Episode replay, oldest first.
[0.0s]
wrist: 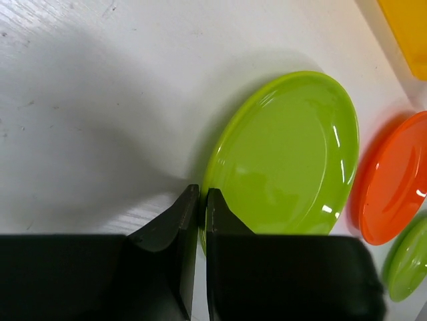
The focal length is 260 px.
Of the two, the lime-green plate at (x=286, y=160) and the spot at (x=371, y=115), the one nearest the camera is the lime-green plate at (x=286, y=160).
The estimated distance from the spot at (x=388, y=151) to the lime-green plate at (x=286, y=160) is 143 millimetres.
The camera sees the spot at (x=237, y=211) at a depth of 174 millimetres.
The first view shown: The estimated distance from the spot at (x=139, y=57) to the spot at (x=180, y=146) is 48 millimetres.
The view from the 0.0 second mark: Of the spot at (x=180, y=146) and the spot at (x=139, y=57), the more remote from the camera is the spot at (x=180, y=146).
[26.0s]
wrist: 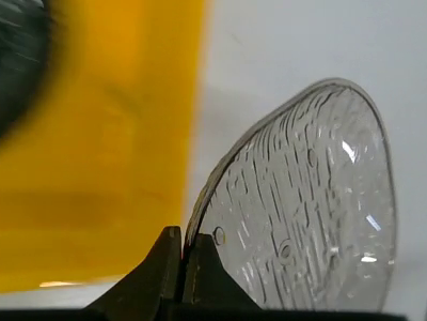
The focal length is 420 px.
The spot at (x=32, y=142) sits 263 millimetres from the camera.
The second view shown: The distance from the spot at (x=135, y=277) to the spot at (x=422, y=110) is 547 millimetres.
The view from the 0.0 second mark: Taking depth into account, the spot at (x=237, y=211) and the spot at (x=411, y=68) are 207 millimetres apart.
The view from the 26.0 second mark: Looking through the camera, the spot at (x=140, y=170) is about 276 millimetres away.
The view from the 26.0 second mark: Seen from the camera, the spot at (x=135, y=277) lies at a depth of 95 millimetres.
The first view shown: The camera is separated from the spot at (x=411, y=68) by 231 millimetres.
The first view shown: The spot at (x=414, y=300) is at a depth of 502 millimetres.
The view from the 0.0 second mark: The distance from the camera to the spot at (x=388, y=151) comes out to 259 millimetres.
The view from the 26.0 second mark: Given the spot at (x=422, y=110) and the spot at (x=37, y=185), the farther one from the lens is the spot at (x=422, y=110).
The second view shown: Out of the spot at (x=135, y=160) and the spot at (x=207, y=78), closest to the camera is the spot at (x=135, y=160).
